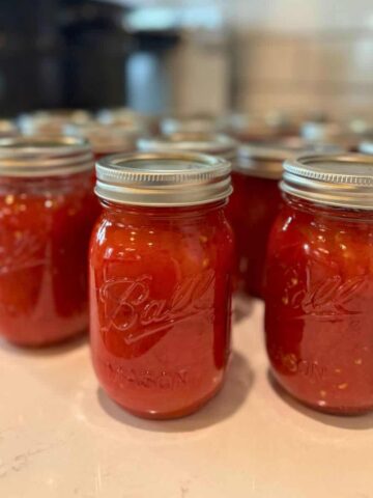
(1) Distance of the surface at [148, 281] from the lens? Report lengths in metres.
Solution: 0.423
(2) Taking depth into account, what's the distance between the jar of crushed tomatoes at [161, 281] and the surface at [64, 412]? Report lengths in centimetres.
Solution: 9.8
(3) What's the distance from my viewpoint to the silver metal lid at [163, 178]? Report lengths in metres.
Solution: 0.414
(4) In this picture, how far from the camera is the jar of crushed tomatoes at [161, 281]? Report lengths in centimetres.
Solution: 42.3
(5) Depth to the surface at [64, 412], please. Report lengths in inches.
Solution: 18.0
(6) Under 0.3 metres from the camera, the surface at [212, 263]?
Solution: no
